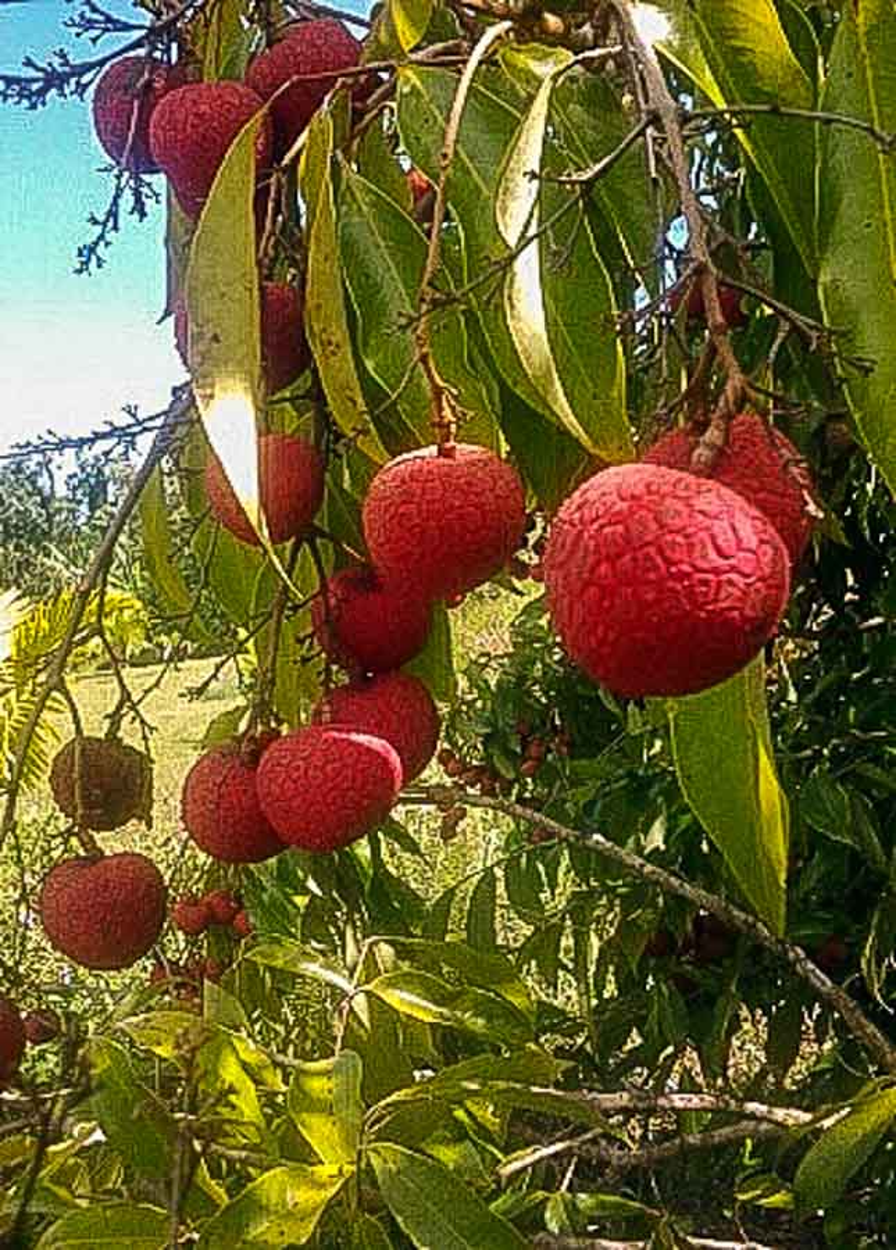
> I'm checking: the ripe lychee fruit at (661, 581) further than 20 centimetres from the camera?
Yes
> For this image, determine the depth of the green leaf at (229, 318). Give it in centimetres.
About 45.3 centimetres
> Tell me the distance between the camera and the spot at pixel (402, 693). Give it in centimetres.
About 54.3 centimetres
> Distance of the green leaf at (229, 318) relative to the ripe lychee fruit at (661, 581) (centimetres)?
About 11.6 centimetres
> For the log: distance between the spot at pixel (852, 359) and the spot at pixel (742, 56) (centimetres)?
About 7.5 centimetres
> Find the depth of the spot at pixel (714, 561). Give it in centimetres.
About 37.6 centimetres
